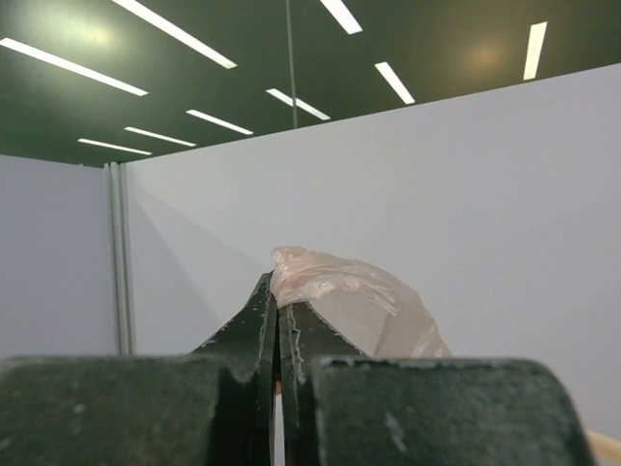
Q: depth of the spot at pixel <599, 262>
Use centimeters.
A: 52.6 cm.
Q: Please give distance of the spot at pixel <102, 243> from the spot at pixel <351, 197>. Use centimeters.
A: roughly 54.0 cm
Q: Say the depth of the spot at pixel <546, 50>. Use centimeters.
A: Somewhere near 272.1 cm.
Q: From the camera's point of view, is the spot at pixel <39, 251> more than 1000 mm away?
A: No.
